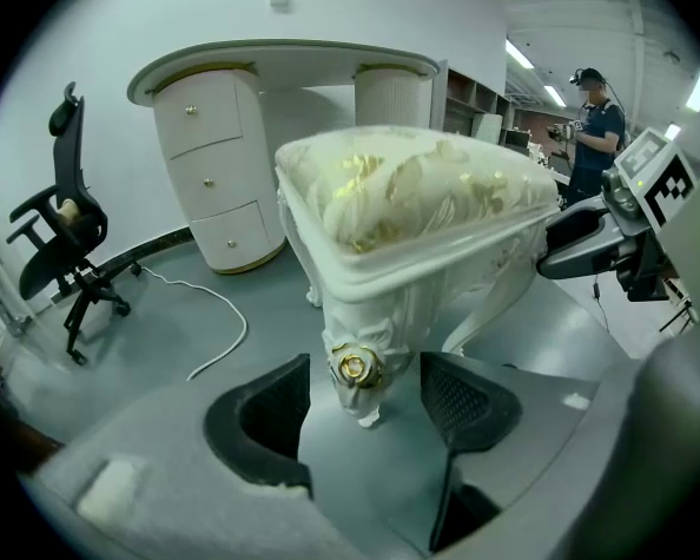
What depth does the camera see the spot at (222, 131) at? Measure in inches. about 14.4 inches
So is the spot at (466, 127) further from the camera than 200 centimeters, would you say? nope
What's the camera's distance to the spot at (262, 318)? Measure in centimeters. about 52.1 centimeters
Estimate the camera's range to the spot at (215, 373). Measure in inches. about 15.5 inches
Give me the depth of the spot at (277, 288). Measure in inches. about 24.1 inches
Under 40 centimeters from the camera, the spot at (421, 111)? nope
